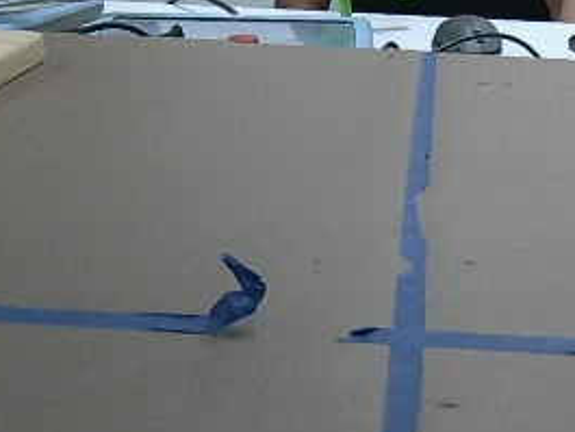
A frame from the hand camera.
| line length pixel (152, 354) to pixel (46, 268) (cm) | 7 |
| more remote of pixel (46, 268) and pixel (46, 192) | pixel (46, 192) |
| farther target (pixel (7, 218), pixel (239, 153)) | pixel (239, 153) |
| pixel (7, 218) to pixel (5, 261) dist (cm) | 4 |
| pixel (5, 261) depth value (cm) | 36 |
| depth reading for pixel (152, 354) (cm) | 30 |
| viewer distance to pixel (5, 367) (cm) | 29 |
